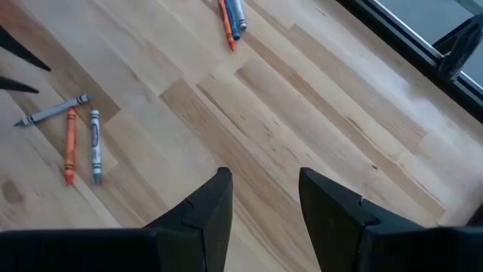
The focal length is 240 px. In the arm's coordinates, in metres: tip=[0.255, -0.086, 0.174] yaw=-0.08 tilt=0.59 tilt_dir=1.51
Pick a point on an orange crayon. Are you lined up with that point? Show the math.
Orange crayon: pixel (69, 165)
Going straight down, the gripper lands at: (256, 187)
Error right in the picture ~ -0.220 m
Error up in the picture ~ 0.023 m
Picture right, in the arm's axes = (cos(yaw), sin(yaw)) = (cos(-0.08), sin(-0.08)) = (0.997, -0.080)
Picture up, in the arm's axes = (-sin(yaw), cos(yaw)) = (0.080, 0.997)
Move = error right * picture right + error up * picture up = -0.220 * (0.997, -0.080) + 0.023 * (0.080, 0.997) = (-0.217, 0.041) m
Goal = tip + move = (0.255, -0.086) + (-0.217, 0.041) = (0.038, -0.045) m
Distance to move = sqrt((-0.217)**2 + 0.041**2) = 0.221 m
Lined up (within 0.02 m)? 0.221 >= 0.02, so no
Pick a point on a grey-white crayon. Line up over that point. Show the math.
Grey-white crayon: pixel (81, 99)
Going straight down, the gripper lands at: (256, 187)
Error right in the picture ~ -0.217 m
Error up in the picture ~ 0.105 m
Picture right, in the arm's axes = (cos(yaw), sin(yaw)) = (cos(-0.08), sin(-0.08)) = (0.997, -0.080)
Picture up, in the arm's axes = (-sin(yaw), cos(yaw)) = (0.080, 0.997)
Move = error right * picture right + error up * picture up = -0.217 * (0.997, -0.080) + 0.105 * (0.080, 0.997) = (-0.208, 0.122) m
Goal = tip + move = (0.255, -0.086) + (-0.208, 0.122) = (0.047, 0.036) m
Distance to move = sqrt((-0.208)**2 + 0.122**2) = 0.241 m
Already lined up (within 0.02 m)? 0.241 >= 0.02, so no
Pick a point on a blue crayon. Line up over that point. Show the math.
Blue crayon: pixel (232, 18)
Going straight down, the gripper lands at: (256, 187)
Error right in the picture ~ -0.033 m
Error up in the picture ~ 0.223 m
Picture right, in the arm's axes = (cos(yaw), sin(yaw)) = (cos(-0.08), sin(-0.08)) = (0.997, -0.080)
Picture up, in the arm's axes = (-sin(yaw), cos(yaw)) = (0.080, 0.997)
Move = error right * picture right + error up * picture up = -0.033 * (0.997, -0.080) + 0.223 * (0.080, 0.997) = (-0.015, 0.225) m
Goal = tip + move = (0.255, -0.086) + (-0.015, 0.225) = (0.240, 0.139) m
Distance to move = sqrt((-0.015)**2 + 0.225**2) = 0.225 m
Already lined up (within 0.02 m)? 0.225 >= 0.02, so no
